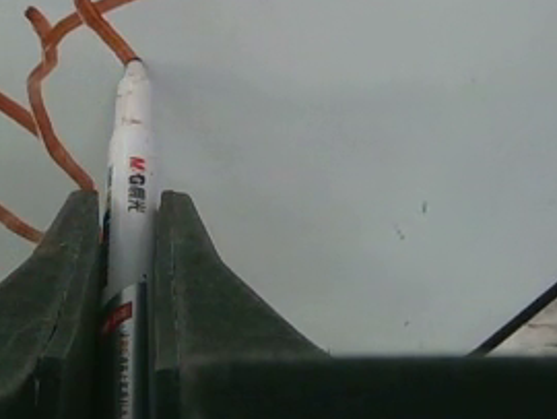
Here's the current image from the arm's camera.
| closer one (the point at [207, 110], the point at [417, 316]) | The point at [207, 110] |
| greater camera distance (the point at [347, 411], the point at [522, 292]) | The point at [522, 292] |
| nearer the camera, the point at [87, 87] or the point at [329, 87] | The point at [87, 87] |
